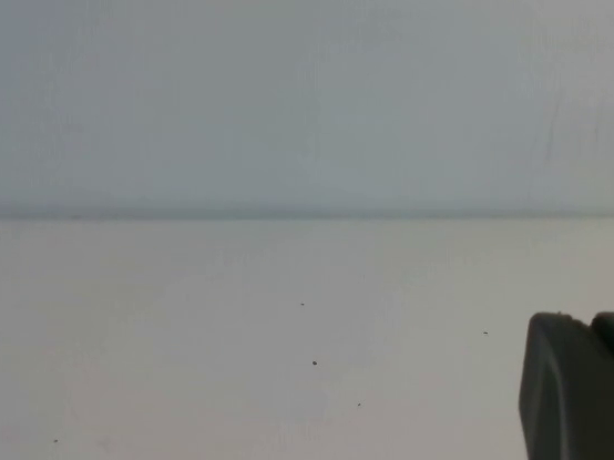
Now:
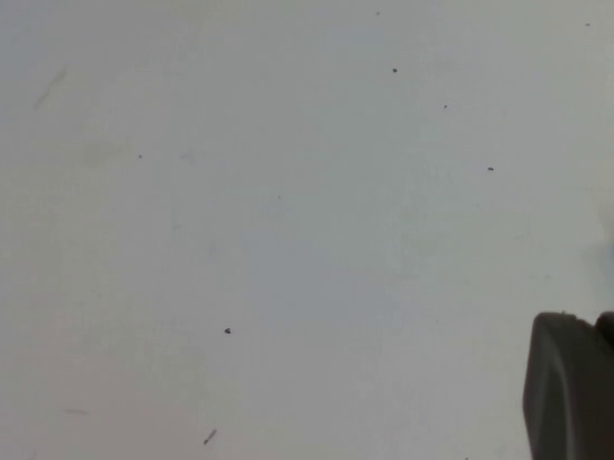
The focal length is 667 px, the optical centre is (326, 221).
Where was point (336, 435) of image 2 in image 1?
out of view
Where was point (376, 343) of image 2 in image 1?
out of view
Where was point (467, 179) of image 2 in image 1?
out of view
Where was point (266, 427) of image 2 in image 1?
out of view
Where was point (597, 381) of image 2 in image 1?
on the gripper
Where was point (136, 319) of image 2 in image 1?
out of view
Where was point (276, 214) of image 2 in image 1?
out of view
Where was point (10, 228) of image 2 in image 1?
out of view
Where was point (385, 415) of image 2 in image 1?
out of view
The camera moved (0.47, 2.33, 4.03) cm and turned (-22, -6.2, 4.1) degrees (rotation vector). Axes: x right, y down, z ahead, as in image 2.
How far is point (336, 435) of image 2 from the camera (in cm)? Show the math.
Same point in image 1: out of view, so can't triangulate
Depth ≈ 24.8 cm
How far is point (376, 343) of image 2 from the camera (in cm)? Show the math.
Same point in image 1: out of view, so can't triangulate
Depth ≈ 27.5 cm
